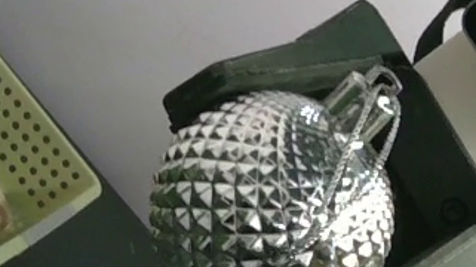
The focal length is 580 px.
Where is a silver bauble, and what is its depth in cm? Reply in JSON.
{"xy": [243, 209], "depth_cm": 9.4}
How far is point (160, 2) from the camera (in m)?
0.760
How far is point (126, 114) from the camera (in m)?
0.788
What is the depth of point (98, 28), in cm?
77.4
